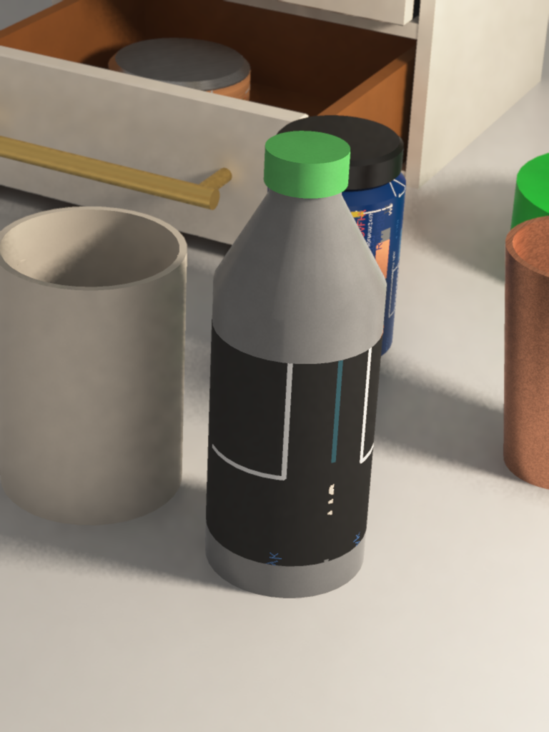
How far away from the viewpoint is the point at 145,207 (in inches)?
37.19

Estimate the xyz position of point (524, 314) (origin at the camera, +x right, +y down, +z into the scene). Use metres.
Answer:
(0.101, -0.021, 0.721)

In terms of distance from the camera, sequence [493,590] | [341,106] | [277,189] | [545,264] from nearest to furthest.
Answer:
[277,189]
[493,590]
[545,264]
[341,106]

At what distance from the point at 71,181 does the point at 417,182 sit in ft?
0.667

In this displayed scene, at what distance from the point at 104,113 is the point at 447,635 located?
0.384 meters

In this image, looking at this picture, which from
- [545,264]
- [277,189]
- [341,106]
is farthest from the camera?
[341,106]

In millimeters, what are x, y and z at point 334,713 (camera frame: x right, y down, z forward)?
(21, 122, 625)

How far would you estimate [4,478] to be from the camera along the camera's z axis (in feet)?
2.404

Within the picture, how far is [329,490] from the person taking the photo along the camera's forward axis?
661 mm

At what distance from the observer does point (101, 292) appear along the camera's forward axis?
668 mm

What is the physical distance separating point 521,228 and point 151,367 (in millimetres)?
168

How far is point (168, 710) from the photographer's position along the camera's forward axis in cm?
62.2

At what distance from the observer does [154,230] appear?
0.725 metres

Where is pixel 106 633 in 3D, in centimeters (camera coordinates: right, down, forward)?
(-6.2, 9.9, 65.8)

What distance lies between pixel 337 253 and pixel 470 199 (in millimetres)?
408

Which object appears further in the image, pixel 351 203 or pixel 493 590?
pixel 351 203

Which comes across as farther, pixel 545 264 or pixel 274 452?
pixel 545 264

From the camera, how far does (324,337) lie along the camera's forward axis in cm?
62.8

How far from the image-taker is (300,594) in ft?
2.236

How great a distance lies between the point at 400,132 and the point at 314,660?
44.8 cm

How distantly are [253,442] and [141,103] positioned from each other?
0.318m

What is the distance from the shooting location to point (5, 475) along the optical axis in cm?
73.1

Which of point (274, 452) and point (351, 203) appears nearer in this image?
point (274, 452)
